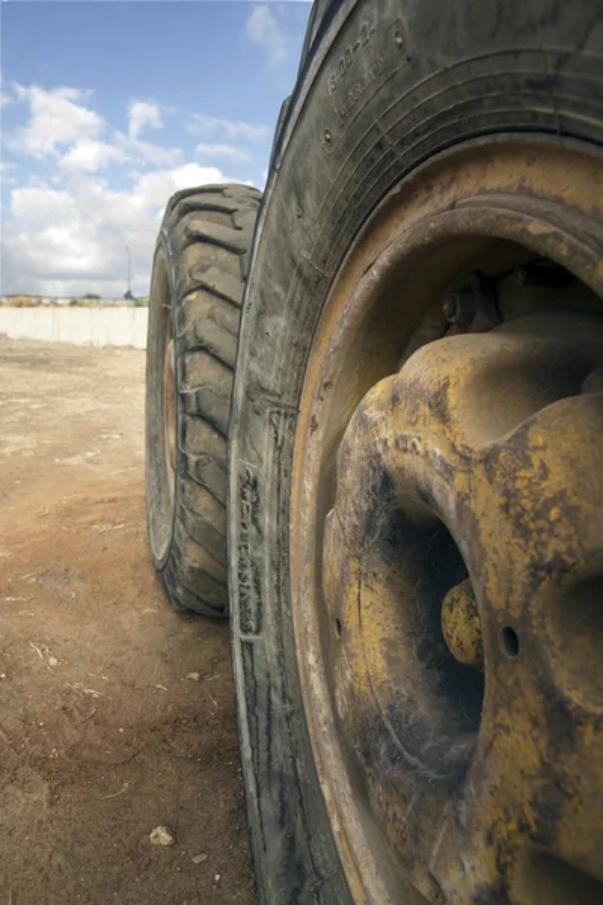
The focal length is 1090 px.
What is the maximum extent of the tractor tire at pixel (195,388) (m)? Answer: around 1.30 meters
